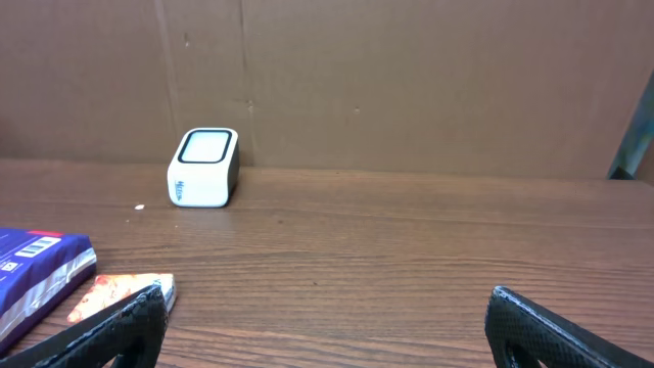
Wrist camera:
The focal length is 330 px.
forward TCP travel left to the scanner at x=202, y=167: 15.0 inches
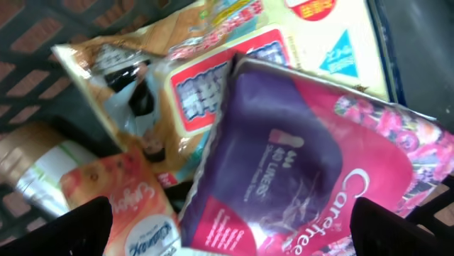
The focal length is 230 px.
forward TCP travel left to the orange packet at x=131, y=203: 1.7 inches
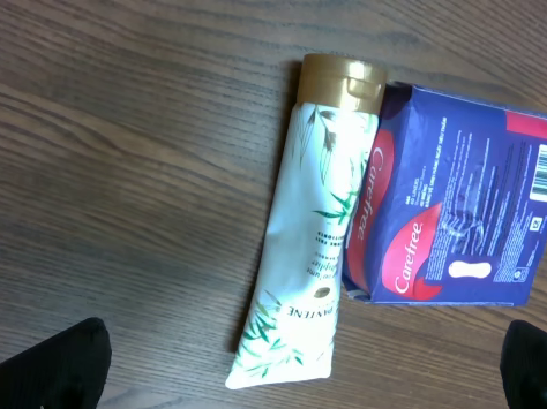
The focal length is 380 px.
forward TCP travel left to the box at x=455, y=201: 4.6 inches
